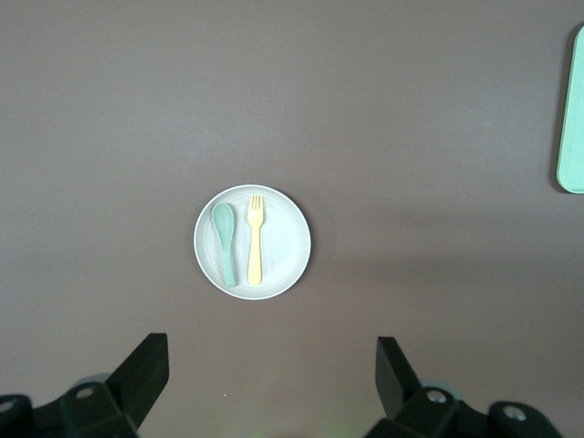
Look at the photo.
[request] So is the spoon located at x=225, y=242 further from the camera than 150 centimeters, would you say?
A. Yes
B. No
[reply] B. No
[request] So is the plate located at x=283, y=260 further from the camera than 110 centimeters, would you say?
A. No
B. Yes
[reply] A. No
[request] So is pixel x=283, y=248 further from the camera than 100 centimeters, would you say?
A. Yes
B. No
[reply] B. No
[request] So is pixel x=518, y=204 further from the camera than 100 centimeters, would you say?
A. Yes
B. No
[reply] B. No
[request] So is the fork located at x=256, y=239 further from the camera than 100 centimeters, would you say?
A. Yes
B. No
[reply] B. No
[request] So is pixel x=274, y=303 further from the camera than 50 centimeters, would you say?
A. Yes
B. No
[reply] A. Yes
